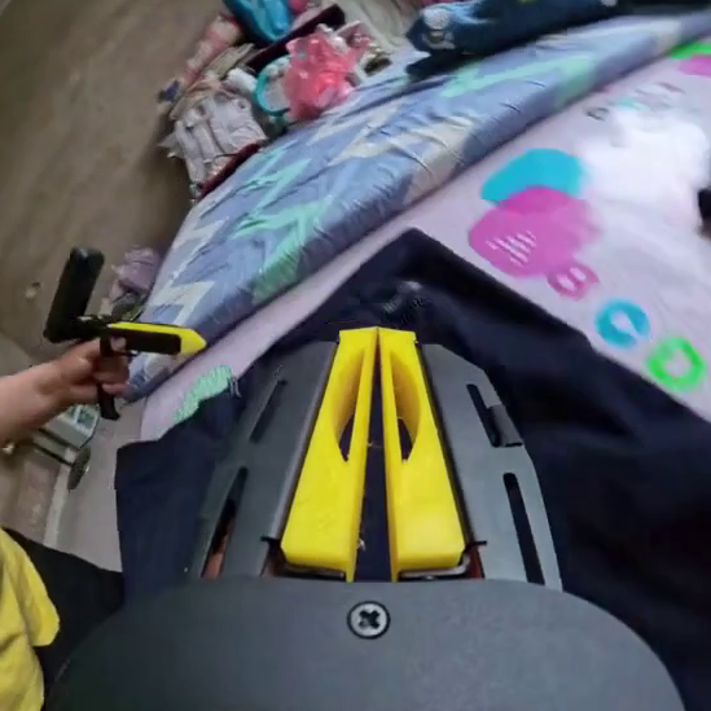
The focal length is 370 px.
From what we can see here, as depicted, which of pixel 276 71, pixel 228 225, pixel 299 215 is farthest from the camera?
pixel 276 71

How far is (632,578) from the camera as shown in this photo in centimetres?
15.2

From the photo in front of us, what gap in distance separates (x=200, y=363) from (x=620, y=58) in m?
0.92

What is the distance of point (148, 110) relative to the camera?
6.558ft

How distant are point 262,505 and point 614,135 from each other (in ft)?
1.86

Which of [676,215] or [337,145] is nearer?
[676,215]

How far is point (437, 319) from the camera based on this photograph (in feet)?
1.14

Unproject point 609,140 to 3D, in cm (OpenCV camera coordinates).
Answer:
(33.5, -28.0, 36.0)

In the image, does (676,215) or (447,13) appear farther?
(447,13)

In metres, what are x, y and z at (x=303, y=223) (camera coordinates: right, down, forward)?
(-0.086, -0.212, 0.566)

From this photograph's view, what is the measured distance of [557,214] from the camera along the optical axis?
0.35 m

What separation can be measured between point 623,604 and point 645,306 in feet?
0.74

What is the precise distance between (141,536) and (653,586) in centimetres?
52.1

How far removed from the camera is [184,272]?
0.80 meters

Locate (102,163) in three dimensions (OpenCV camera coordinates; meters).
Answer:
(-1.890, -1.383, 2.120)

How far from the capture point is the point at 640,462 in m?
0.17

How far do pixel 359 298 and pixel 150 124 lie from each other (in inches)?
105.71

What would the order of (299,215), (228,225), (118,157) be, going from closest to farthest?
(299,215)
(228,225)
(118,157)

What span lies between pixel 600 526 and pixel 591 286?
0.21m

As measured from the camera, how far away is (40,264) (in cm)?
237.4

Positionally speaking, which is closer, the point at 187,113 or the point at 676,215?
the point at 676,215

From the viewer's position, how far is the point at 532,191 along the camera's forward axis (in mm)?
394

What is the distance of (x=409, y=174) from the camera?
0.49m
